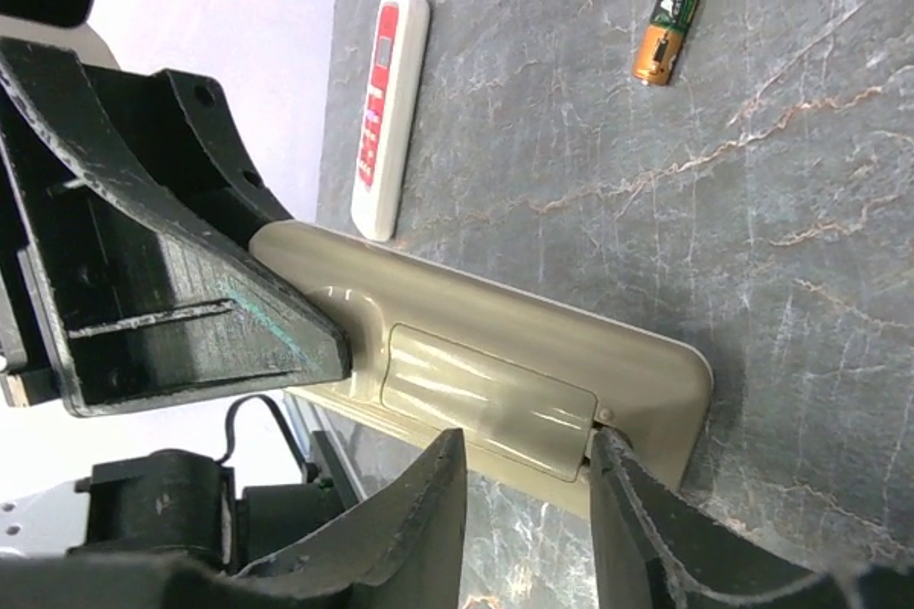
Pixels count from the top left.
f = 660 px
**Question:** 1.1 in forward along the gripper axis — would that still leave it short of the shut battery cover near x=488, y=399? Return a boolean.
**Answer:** False

